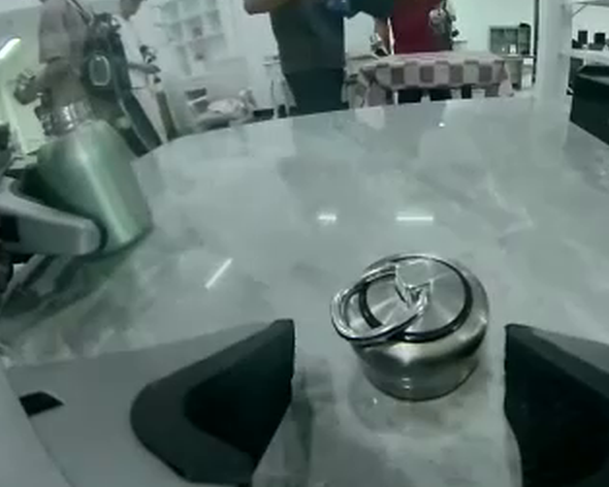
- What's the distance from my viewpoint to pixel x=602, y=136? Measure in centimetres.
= 20.5
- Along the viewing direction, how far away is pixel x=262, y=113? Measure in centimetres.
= 392.0
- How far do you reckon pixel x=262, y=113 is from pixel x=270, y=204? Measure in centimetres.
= 409.6
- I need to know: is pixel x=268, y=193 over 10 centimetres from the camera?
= yes
